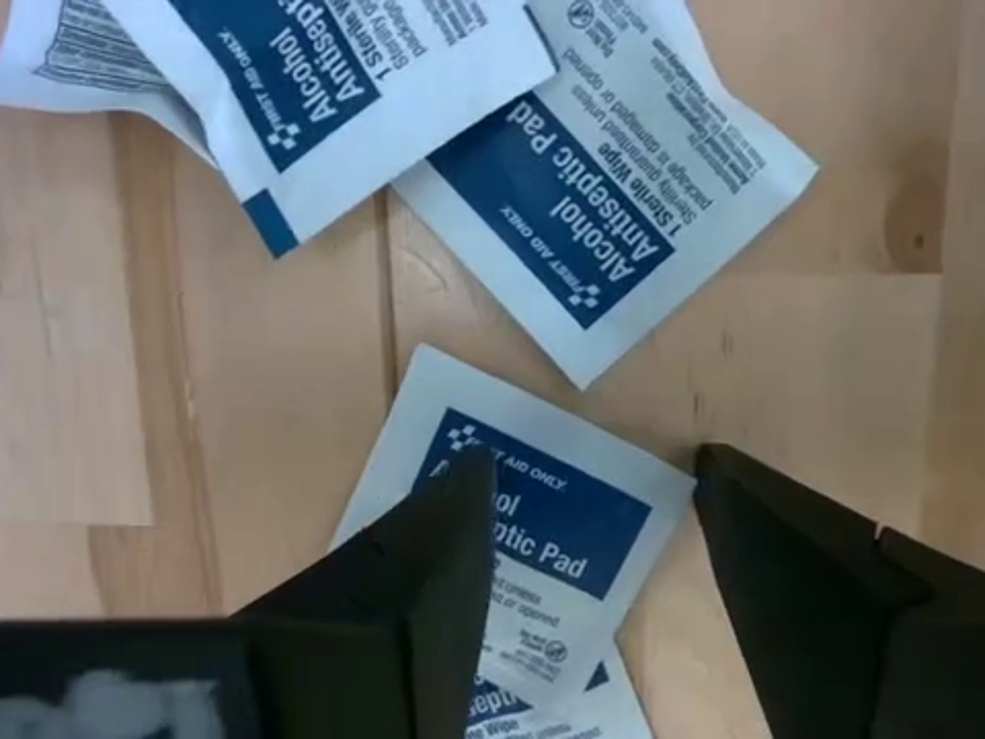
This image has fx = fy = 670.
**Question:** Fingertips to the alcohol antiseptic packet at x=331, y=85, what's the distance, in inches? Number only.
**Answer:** 2.9

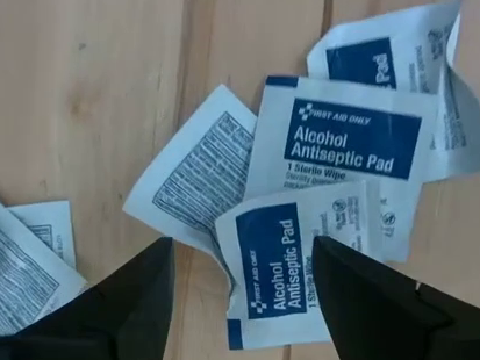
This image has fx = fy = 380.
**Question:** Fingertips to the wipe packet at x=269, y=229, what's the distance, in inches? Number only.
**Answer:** 0.4

